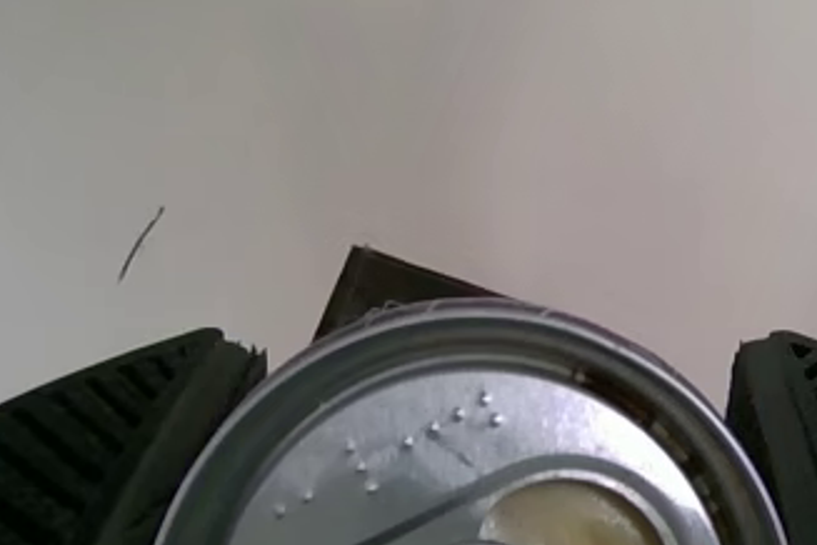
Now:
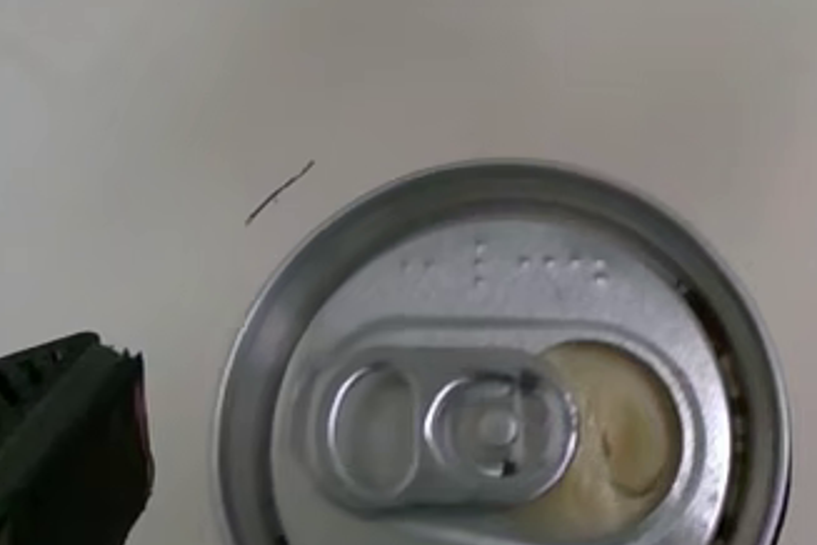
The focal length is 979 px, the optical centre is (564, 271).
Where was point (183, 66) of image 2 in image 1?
[14, 140]
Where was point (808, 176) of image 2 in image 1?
[636, 92]
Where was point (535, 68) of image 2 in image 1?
[359, 54]
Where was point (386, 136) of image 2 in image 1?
[236, 158]
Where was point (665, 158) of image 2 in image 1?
[504, 109]
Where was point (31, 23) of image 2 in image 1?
out of view
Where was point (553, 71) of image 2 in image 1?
[376, 52]
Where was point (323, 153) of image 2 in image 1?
[181, 191]
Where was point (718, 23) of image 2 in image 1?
out of view
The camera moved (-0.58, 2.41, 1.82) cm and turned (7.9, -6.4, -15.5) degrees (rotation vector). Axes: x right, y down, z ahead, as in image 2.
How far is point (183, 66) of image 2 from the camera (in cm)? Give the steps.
In image 1: (14, 140)
Lens distortion: small
With the camera's turn undone = (14, 140) rotated by (-7.9, 6.4, 15.5) degrees = (190, 159)
Parallax in y = 159 - 66 = 93 px
Pixels from centre = 159 - 271 = -112 px
Depth = (focal length × move down - pixels from centre × move ahead) / parallax = (979 × 2.41 - (-112) × 1.82) / 93 = (2359.39 - (-203.84)) / 93 = 2563.23 / 93 = 27.6 cm
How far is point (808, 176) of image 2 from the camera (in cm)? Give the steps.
In image 1: (636, 92)
Lens distortion: small
With the camera's turn undone = (636, 92) rotated by (-7.9, 6.4, 15.5) degrees = (772, 266)
Parallax in y = 266 - 176 = 90 px
Pixels from centre = 266 - 271 = -5 px
Depth = (focal length × move down - pixels from centre × move ahead) / parallax = (979 × 2.41 - (-5) × 1.82) / 90 = (2359.39 - (-9.1)) / 90 = 2368.49 / 90 = 26.3 cm
